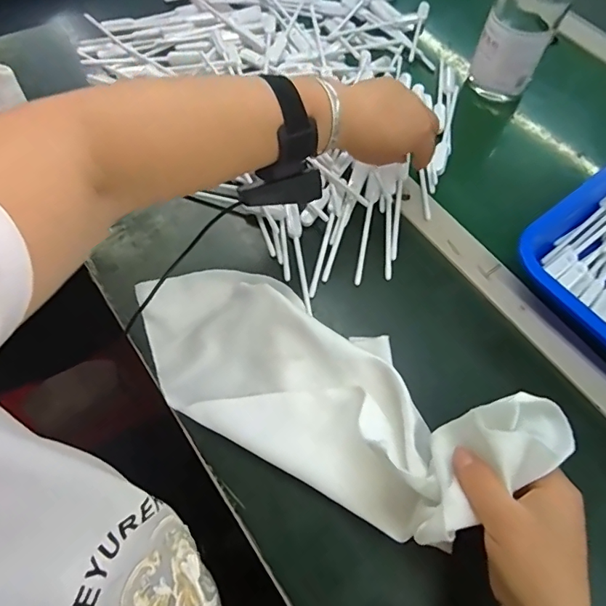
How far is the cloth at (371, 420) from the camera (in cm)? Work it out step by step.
Endpoints: (148, 302), (543, 477)
Actual span ≈ 34.2 cm
Span in the image = √((543 − 148)² + (477 − 302)²) = 432 px
Focal length ≈ 460 px
Distance = focal length × actual span ÷ span in the image = 460 × 34.2 ÷ 432 = 36.4 cm
